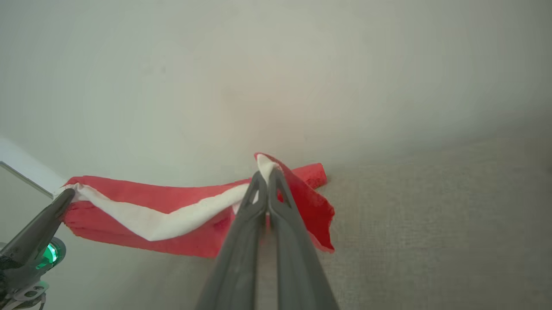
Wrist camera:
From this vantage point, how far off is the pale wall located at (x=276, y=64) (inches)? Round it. 14 in, roughly.
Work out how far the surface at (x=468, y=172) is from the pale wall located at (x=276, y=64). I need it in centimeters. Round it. They're about 31 cm apart.
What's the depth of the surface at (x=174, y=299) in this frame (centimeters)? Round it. Somewhere near 26 cm.
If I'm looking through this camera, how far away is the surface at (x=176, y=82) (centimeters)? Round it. That's 44 cm.
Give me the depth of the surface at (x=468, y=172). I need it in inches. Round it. About 8 in from the camera.
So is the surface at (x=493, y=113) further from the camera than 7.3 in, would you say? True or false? true
